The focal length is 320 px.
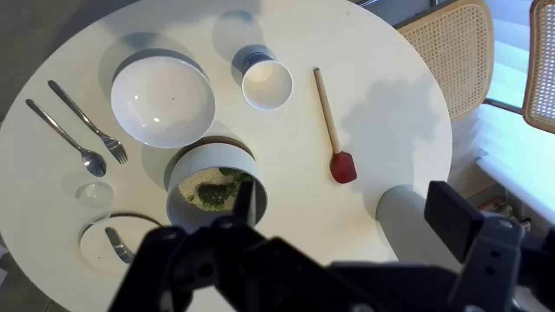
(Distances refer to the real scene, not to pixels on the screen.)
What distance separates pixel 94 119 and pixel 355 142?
572mm

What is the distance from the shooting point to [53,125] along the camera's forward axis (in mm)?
600

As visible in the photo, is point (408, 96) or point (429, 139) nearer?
point (408, 96)

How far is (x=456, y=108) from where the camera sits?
119.6 cm

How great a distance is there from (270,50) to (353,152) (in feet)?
1.10

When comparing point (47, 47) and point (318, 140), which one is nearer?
point (318, 140)

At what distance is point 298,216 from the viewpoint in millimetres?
884

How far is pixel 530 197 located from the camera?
5.949 ft

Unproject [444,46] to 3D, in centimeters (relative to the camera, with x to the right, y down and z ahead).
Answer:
(54.0, -36.5, 104.5)

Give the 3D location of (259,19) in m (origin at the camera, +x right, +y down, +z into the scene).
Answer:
(-0.039, -0.251, 0.580)

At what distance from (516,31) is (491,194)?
141.5cm

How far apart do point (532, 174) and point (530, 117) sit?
0.96m

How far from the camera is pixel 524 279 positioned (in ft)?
0.38

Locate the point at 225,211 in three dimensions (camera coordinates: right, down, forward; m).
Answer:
(-0.131, 0.130, 0.760)

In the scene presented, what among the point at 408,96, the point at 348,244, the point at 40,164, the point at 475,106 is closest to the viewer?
the point at 40,164

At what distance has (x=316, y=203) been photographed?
0.87 m

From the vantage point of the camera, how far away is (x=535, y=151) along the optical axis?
170.1 cm

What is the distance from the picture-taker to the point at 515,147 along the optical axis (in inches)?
71.47

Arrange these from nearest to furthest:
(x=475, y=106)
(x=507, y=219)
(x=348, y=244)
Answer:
(x=507, y=219) < (x=348, y=244) < (x=475, y=106)

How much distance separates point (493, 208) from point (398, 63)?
2147 millimetres

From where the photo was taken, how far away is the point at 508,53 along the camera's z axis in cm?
135.8

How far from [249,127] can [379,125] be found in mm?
317

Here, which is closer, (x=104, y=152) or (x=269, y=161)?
(x=104, y=152)
